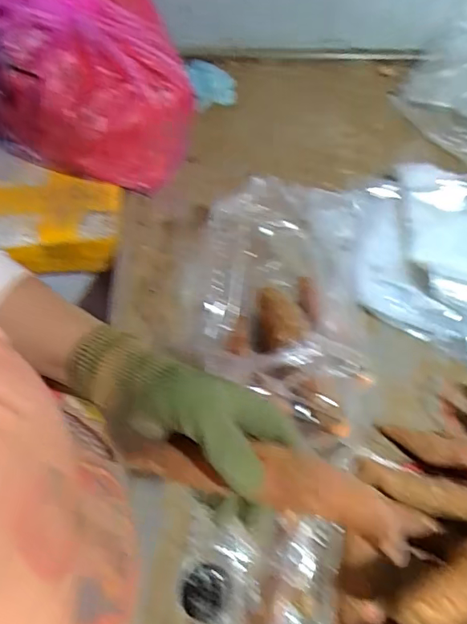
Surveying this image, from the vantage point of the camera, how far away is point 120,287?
0.677 metres

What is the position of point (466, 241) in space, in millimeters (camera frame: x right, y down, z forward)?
(311, -94, 711)

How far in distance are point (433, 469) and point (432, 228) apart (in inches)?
13.30

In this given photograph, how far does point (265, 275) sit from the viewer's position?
0.602 meters

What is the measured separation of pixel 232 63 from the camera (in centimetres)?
91.9

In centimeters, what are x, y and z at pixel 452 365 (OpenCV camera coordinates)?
(26.0, 6.5, 62.6)

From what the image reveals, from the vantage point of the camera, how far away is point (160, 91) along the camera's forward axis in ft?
2.211

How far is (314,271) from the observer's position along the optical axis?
2.030 feet

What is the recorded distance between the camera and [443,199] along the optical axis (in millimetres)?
737

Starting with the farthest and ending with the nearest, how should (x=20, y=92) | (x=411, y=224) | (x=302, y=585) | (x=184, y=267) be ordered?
(x=411, y=224) > (x=20, y=92) > (x=184, y=267) > (x=302, y=585)

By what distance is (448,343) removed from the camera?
24.81 inches

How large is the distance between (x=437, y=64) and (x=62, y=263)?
69.7 centimetres

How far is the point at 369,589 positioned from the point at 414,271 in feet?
1.295

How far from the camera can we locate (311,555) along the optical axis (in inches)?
18.76

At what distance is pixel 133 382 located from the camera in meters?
0.374

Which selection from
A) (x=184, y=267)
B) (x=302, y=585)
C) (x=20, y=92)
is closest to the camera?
(x=302, y=585)

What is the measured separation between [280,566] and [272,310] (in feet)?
0.882

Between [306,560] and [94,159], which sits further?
[94,159]

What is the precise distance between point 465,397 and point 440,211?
26.8 cm

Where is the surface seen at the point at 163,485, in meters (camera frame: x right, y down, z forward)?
(-0.074, 0.183, 0.527)

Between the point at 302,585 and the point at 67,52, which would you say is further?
the point at 67,52

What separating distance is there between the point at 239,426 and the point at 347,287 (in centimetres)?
33.6
